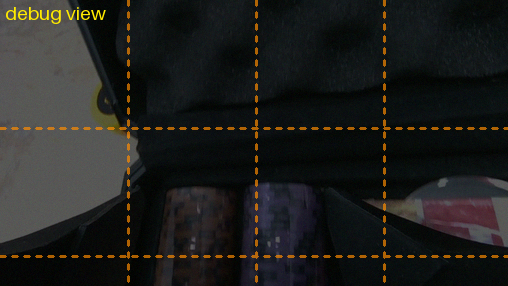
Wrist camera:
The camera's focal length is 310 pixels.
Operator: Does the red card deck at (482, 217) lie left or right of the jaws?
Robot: right
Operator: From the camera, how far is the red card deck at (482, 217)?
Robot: 0.123 m
